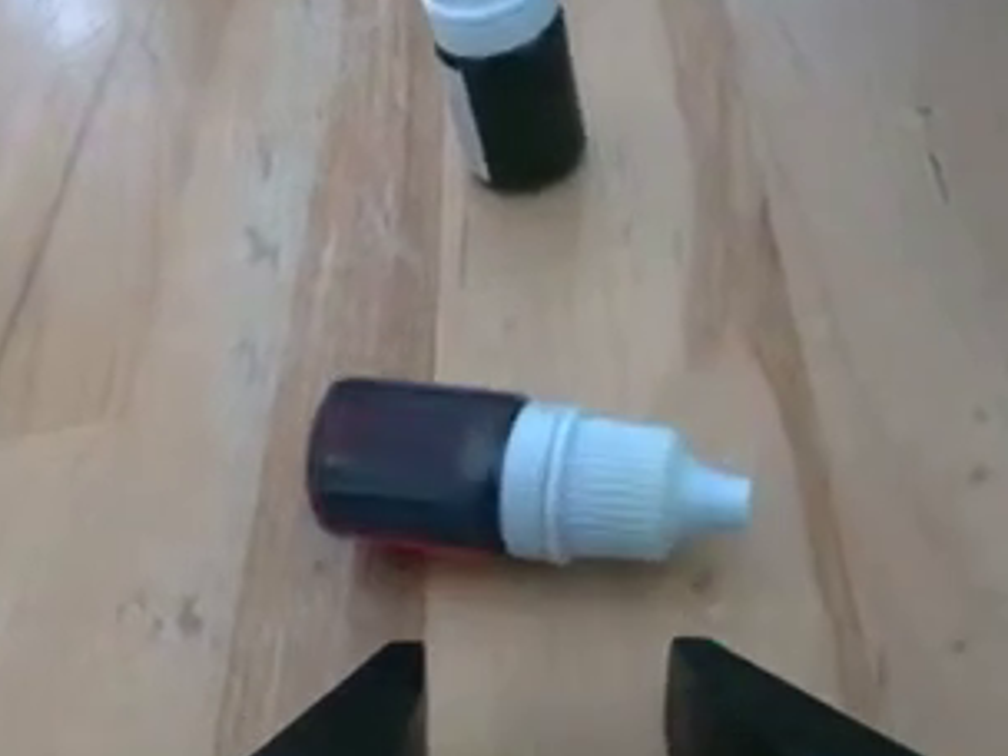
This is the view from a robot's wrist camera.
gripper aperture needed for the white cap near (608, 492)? 15 millimetres
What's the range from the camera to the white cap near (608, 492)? 112 millimetres
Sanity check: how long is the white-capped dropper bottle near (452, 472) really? 50 millimetres
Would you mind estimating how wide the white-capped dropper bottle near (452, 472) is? 17 millimetres
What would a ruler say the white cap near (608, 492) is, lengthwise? 27 millimetres
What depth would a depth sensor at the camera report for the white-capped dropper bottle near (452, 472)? 118 millimetres
